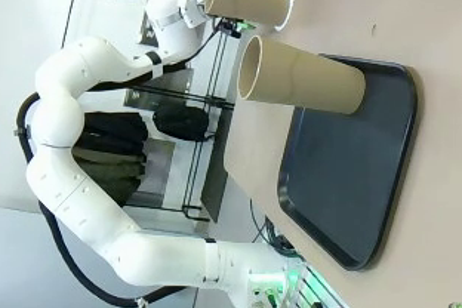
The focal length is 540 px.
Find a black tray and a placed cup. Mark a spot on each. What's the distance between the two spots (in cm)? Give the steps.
Black tray: pixel (344, 160), depth ≈ 74.5 cm
Placed cup: pixel (285, 74), depth ≈ 66.0 cm
Offset across the image ≈ 13.3 cm
Depth offset = 74.5 - 66.0 = 8.5 cm
Straight-line distance = √(offset across the image² + depth offset²) = √(13.3² + 8.5²) = 15.8 cm
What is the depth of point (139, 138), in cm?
421.5
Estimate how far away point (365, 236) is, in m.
0.667
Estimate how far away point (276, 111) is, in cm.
102.8
